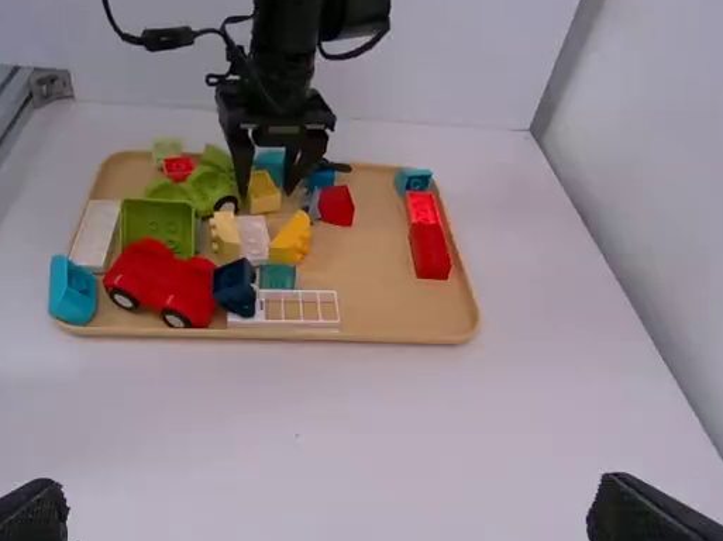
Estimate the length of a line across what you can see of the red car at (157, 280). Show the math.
Actual size ≈ 9.5 cm
Endpoints: (112, 263), (216, 303)
Apparent size = sqrt((216 - 112)^2 + (303 - 263)^2) = 111 px
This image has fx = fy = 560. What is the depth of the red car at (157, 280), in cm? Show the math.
Depth = focal length * actual size / apparent size = 560 * 9.5 / 111 = 47.9 cm
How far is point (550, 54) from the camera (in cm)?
70.8
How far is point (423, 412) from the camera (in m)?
0.45
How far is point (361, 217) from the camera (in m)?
0.60
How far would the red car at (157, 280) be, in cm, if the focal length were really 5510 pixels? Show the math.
Depth = focal length * actual size / apparent size = 5510 * 9.5 / 111 = 471.6 cm
